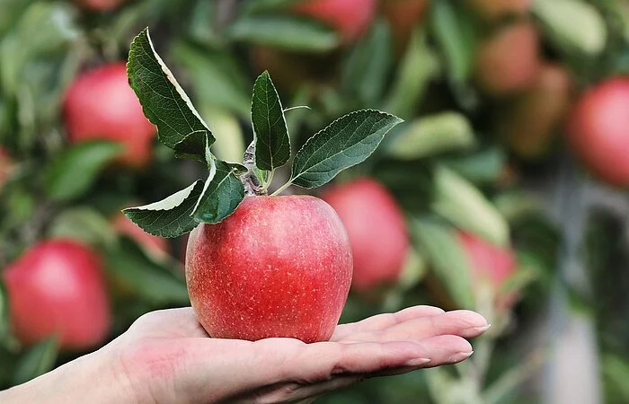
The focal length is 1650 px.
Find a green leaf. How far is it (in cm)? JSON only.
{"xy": [162, 94], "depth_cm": 78.6}
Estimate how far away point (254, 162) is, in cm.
82.0
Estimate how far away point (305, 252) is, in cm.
81.0
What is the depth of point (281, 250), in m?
0.808
